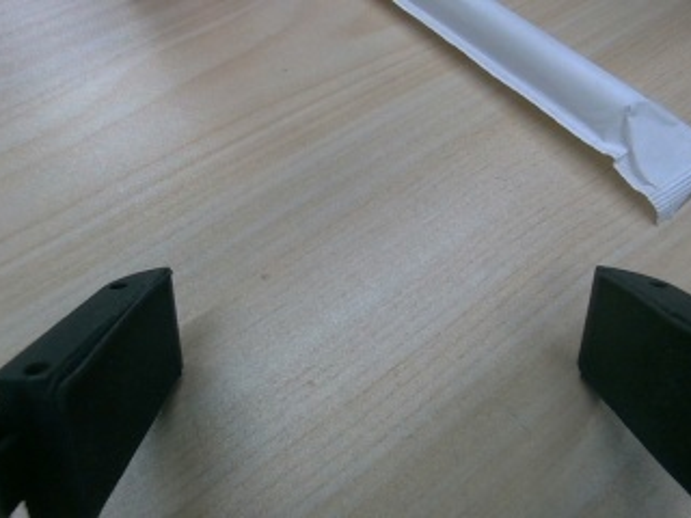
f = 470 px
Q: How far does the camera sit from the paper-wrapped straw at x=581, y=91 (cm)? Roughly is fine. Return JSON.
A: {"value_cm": 13}
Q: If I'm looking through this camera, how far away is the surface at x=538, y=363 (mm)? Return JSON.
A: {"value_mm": 101}
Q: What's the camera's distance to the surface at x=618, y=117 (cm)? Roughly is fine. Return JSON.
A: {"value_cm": 12}
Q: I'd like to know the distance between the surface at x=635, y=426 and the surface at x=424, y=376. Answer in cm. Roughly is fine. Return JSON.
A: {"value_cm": 4}
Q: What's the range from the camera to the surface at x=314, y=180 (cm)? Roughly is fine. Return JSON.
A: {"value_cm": 12}
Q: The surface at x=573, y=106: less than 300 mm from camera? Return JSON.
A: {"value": true}
